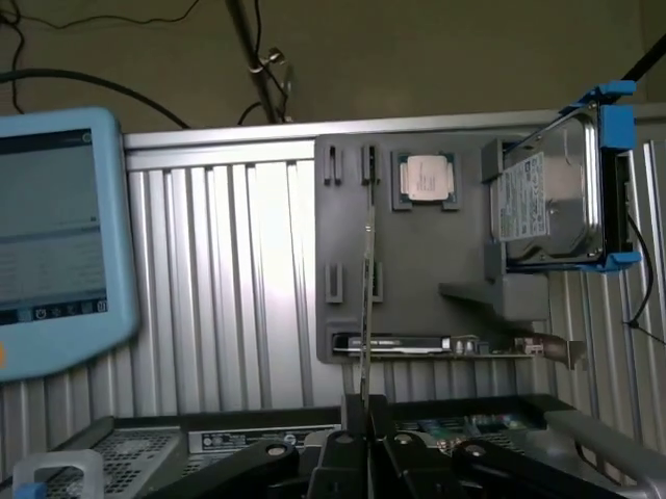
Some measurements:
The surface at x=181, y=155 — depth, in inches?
around 15.5 inches
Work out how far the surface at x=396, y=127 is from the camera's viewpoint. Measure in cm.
around 39.9 centimeters
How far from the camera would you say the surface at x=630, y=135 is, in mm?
around 241 millimeters
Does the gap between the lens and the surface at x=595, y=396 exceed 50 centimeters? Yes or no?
no
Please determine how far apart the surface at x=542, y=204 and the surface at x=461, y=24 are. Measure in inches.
around 49.5 inches
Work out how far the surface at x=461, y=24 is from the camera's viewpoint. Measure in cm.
around 130.4 centimeters
